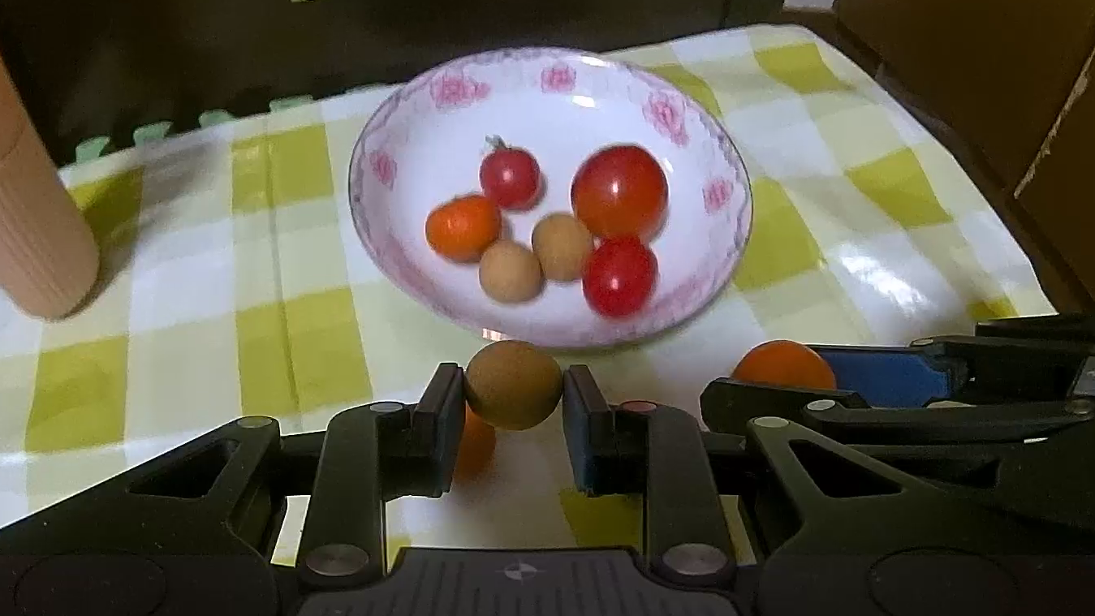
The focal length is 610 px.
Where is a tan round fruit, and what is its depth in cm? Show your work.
Location: (514, 381)
Edge pixels: (513, 341), (513, 429)
Size in pixels = 429 − 341 = 88 px
True size ≈ 2.3 cm
Distance from the camera = focal length × true size ÷ size in pixels = 610 × 2.3 ÷ 88 = 15.9 cm
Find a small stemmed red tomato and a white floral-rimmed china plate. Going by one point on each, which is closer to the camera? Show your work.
Small stemmed red tomato: pixel (510, 173), depth ≈ 28.0 cm
White floral-rimmed china plate: pixel (554, 103), depth ≈ 33.2 cm
Depths: 28.0 < 33.2
Closer: small stemmed red tomato
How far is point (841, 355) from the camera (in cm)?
17.1
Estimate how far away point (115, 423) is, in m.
0.212
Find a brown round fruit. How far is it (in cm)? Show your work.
Location: (510, 268)
Edge pixels: (479, 272), (541, 272)
Size in pixels = 541 − 479 = 62 px
True size ≈ 2.5 cm
Distance from the camera = focal length × true size ÷ size in pixels = 610 × 2.5 ÷ 62 = 24.6 cm
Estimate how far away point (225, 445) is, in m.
0.088
